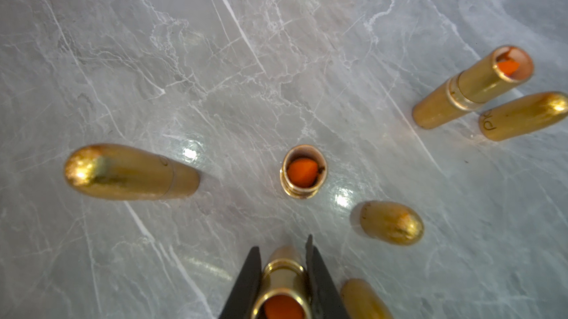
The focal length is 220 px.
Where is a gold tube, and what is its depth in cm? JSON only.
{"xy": [114, 172], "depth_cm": 7.2}
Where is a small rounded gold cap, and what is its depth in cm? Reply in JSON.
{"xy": [389, 222], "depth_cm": 10.0}
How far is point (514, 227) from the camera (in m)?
0.13
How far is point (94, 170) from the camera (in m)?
0.07
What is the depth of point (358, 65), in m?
0.16
